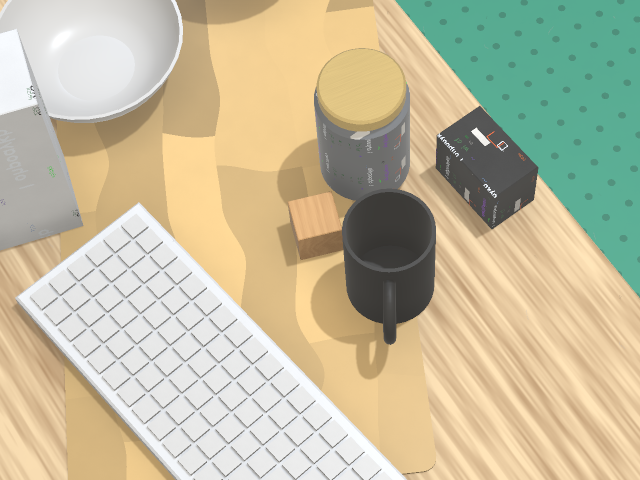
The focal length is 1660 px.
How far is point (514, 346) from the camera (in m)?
1.33
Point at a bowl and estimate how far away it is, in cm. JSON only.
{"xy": [96, 52], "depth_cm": 147.2}
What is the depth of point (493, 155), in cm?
134.7
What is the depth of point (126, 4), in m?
1.48
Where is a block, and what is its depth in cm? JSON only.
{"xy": [316, 225], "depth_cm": 134.5}
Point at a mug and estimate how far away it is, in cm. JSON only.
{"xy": [389, 244], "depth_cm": 136.9}
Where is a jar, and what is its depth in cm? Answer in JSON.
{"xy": [362, 122], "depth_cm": 128.3}
